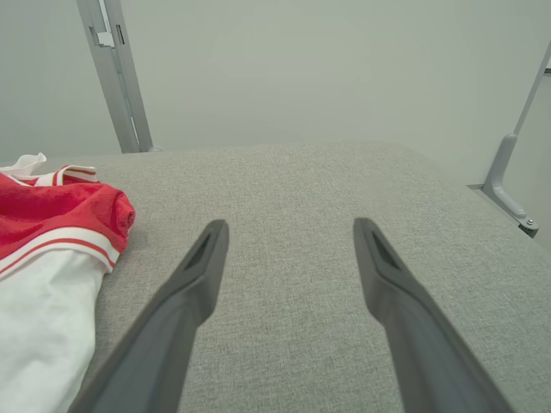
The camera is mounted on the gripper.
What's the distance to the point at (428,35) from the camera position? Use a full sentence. The depth of the point at (428,35) is 26.8 inches.
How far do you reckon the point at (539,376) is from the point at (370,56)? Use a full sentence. In the real scene, the point at (539,376) and the point at (370,56) are separated by 26.5 inches, point to point.
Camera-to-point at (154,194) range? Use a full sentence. The scene depth at the point at (154,194) is 13.1 inches.
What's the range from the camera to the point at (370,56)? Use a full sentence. Seen from the camera, the point at (370,56) lies at a depth of 27.3 inches.
